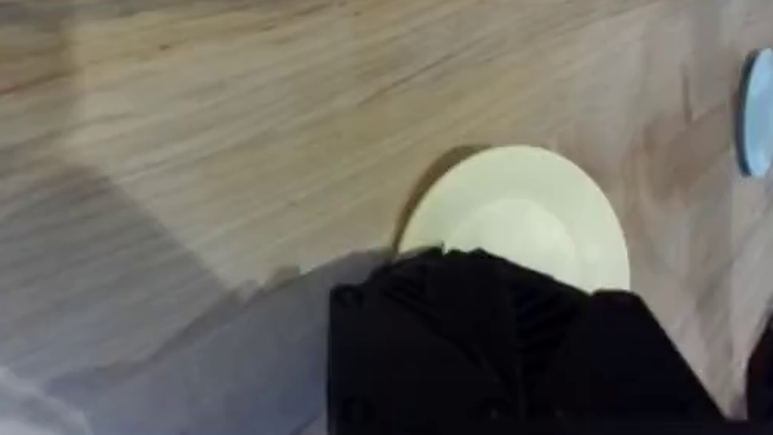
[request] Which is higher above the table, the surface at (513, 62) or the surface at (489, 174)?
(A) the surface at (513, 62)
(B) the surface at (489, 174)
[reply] B
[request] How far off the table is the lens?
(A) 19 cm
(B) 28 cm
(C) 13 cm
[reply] C
